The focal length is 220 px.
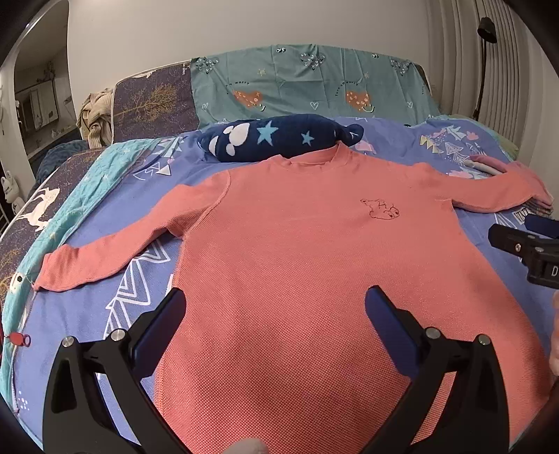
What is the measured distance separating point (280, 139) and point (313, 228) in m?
0.244

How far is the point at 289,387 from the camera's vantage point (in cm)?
12.3

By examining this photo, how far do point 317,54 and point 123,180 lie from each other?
1109 millimetres

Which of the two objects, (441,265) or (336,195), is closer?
(441,265)

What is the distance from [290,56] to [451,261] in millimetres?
1178

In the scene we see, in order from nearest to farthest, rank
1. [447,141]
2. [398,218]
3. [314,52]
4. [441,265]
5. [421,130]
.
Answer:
[441,265] < [398,218] < [447,141] < [421,130] < [314,52]

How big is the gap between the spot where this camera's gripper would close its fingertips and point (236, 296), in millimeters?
70

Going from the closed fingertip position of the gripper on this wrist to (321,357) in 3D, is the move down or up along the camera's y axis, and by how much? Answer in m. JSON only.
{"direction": "down", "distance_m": 0.063}

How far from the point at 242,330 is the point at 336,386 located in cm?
8.8

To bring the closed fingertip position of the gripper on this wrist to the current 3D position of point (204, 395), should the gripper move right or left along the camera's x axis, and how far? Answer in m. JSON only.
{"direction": "left", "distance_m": 0.052}

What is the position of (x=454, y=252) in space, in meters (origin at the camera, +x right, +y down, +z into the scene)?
(0.220, 0.031, 0.199)

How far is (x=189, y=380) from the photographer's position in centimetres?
12.3

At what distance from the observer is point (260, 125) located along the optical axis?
44.1 centimetres

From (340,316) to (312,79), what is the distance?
3.757 ft

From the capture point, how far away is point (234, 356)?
0.143 m

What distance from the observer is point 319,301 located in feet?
0.577

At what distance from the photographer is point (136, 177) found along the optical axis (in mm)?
481

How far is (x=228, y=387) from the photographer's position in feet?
0.406

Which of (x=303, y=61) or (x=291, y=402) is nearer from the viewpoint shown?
(x=291, y=402)

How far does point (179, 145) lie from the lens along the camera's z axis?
636 mm

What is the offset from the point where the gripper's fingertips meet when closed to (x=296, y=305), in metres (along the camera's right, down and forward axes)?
(0.017, 0.032, 0.045)

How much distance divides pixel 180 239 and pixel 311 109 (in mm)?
989

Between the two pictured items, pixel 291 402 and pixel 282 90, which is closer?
pixel 291 402

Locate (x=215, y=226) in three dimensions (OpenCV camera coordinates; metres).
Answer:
(-0.075, -0.002, 0.258)

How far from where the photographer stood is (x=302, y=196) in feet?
0.992

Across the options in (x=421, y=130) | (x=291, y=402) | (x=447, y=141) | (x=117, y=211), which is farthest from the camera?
(x=421, y=130)

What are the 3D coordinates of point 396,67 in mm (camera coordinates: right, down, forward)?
(739, -990, 895)
